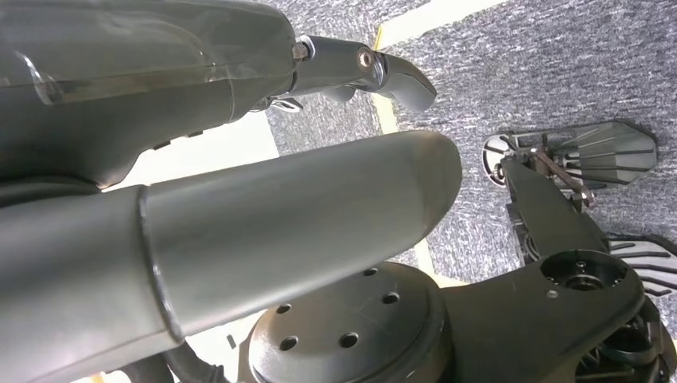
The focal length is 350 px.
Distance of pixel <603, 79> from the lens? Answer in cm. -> 52.2
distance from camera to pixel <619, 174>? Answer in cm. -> 53.7
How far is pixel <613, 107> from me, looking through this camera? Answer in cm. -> 52.5
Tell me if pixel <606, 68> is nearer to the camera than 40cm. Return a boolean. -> false
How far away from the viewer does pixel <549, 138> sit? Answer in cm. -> 58.7
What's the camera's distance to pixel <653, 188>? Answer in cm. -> 53.0
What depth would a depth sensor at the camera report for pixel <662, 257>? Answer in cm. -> 55.4
